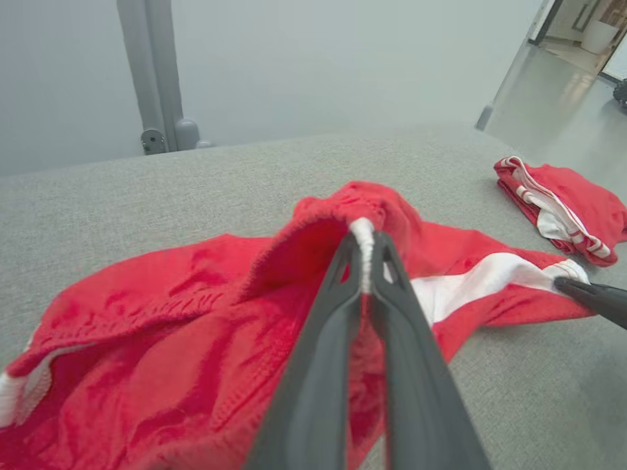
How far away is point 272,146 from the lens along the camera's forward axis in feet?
1.125

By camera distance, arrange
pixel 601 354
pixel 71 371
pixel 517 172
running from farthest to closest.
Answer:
pixel 517 172, pixel 601 354, pixel 71 371

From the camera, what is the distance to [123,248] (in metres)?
0.230

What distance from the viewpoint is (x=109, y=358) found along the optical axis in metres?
0.173

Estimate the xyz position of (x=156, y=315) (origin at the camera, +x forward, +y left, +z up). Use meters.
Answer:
(0.179, 0.080, -0.042)

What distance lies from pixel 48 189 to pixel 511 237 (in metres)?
0.399

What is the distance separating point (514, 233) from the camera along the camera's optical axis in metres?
0.315

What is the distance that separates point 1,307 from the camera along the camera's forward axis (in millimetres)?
193

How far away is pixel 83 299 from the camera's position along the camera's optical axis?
182 millimetres

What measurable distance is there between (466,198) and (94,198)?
34.0 centimetres

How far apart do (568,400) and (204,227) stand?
28.6 cm

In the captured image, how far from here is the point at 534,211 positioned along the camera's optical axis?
13.07 inches

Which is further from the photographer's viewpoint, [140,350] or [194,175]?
[194,175]

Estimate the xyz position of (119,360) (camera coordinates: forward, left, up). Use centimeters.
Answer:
(17.3, 9.5, -6.2)

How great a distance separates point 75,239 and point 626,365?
1.383 feet

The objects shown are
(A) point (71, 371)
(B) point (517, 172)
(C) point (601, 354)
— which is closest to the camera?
(A) point (71, 371)

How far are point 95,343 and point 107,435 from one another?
1.71 inches

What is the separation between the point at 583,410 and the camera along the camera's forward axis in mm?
200

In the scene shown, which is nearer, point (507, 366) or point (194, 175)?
point (507, 366)

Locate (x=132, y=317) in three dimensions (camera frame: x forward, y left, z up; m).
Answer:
(0.179, 0.092, -0.043)

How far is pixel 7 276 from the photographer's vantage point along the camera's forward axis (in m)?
0.206

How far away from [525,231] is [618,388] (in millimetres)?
160
